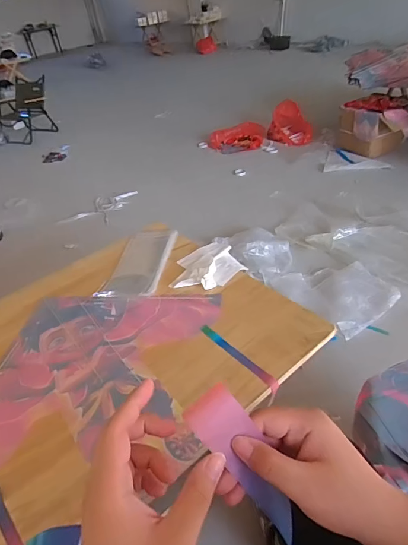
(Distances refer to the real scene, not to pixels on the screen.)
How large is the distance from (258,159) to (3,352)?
228.2cm

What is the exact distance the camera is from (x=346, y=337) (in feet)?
4.735

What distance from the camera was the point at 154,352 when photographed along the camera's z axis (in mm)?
875

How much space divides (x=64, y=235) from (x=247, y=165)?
1441mm

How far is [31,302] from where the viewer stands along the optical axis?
1065 mm

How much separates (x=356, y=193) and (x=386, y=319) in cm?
95.7

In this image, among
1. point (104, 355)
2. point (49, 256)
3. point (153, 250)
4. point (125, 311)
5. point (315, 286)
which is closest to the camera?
point (104, 355)

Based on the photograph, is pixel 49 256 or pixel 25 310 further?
pixel 49 256

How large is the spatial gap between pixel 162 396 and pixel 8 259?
177.0 centimetres

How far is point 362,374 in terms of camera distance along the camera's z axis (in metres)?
1.401

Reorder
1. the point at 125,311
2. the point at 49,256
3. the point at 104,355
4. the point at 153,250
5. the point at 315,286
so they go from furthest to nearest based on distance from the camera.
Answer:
the point at 49,256 > the point at 315,286 > the point at 153,250 > the point at 125,311 > the point at 104,355

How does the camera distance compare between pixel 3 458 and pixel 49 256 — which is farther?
pixel 49 256

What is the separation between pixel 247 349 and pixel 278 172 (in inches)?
77.62

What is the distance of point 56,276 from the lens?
1.149m

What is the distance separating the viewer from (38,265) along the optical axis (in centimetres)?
207.5

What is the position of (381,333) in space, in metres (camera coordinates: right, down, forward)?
(0.697, 0.241, 1.458)

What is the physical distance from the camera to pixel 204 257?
43.41 inches

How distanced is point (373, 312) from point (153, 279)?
0.932 metres

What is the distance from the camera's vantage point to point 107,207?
96.31 inches

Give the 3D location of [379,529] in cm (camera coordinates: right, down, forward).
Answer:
(12.8, 18.8, 27.4)

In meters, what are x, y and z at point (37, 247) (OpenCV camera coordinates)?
(-0.978, -0.148, 2.198)

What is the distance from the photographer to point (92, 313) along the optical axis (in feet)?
3.257

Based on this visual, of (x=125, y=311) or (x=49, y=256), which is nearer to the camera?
(x=125, y=311)
